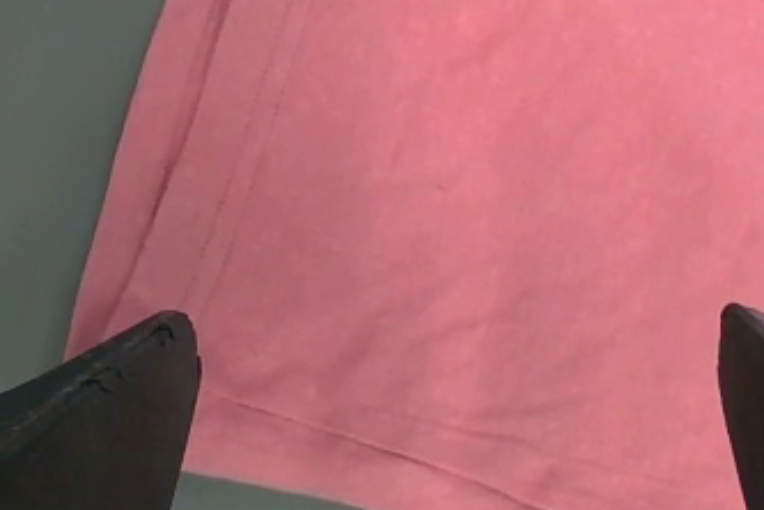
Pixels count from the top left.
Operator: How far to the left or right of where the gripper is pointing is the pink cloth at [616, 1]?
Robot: right by 5.0 centimeters
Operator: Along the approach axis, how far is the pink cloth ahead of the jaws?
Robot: 15.1 centimeters
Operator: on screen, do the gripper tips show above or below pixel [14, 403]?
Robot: above
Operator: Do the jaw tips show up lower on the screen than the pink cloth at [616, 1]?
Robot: yes
